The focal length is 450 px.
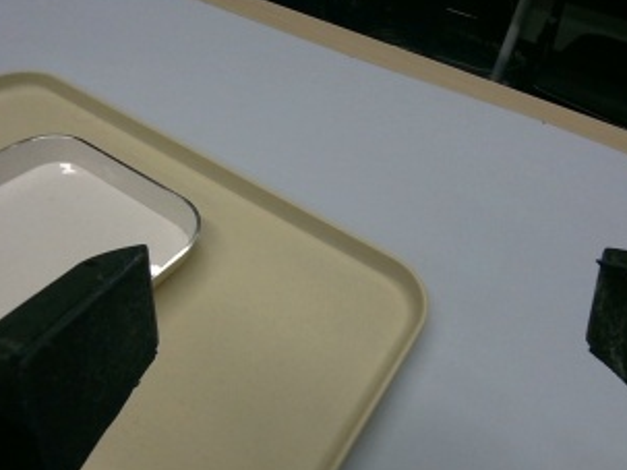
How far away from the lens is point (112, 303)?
7.6 centimetres

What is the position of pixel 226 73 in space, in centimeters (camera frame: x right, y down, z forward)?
(-7.9, -14.7, 41.2)

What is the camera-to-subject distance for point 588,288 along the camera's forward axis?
0.27 metres

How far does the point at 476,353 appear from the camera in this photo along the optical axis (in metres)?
0.23

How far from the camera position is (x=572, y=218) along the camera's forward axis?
31.1 cm

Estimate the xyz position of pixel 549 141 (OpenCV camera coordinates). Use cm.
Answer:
(20.2, -8.0, 37.6)

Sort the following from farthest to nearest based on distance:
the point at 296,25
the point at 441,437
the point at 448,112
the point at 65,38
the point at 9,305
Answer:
1. the point at 296,25
2. the point at 65,38
3. the point at 448,112
4. the point at 9,305
5. the point at 441,437

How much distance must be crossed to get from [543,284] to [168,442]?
224mm

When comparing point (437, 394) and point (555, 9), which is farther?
point (555, 9)

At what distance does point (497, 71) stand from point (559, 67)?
0.60 meters

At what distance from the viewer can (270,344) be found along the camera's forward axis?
0.23 metres

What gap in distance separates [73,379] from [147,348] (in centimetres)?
2.2

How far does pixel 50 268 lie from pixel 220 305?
3.82 inches

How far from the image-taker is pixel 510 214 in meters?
0.31

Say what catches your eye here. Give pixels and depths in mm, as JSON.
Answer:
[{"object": "tray", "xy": [309, 297], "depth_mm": 249}, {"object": "dish", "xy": [21, 243], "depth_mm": 261}]

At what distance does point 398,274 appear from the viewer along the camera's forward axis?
0.26m

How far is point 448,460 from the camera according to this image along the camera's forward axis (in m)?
0.20
